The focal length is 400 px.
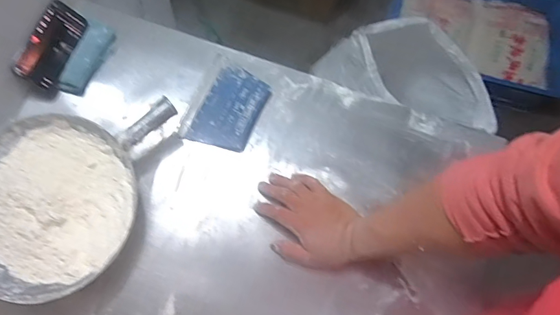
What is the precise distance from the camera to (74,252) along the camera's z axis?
545 mm

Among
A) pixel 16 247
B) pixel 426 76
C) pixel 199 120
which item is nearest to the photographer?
pixel 16 247

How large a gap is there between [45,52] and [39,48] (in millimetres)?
11

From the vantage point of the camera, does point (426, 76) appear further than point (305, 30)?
No

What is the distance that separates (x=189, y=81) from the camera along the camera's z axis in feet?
2.202

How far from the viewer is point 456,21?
4.925 ft

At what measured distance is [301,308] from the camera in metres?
0.613

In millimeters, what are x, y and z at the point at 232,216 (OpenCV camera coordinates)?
(-77, 90, 625)

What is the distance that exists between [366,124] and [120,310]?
48.6 cm

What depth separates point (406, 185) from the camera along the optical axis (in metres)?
0.680

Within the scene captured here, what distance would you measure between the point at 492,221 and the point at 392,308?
260mm

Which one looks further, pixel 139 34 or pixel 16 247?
pixel 139 34

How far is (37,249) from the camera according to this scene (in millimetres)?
532

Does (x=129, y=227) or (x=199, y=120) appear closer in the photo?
(x=129, y=227)

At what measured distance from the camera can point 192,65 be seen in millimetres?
675

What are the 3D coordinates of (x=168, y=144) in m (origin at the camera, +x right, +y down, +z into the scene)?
(-0.186, -0.021, 0.643)

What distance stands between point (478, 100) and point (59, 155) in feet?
2.869

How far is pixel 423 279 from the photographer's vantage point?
64.5 cm

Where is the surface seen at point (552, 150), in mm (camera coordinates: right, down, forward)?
(224, -7, 367)

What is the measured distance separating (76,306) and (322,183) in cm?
41.3

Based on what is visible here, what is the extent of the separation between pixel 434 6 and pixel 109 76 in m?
1.264

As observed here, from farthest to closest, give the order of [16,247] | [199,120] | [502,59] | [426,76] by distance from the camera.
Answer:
[502,59]
[426,76]
[199,120]
[16,247]

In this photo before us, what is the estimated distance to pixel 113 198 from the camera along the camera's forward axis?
1.916ft
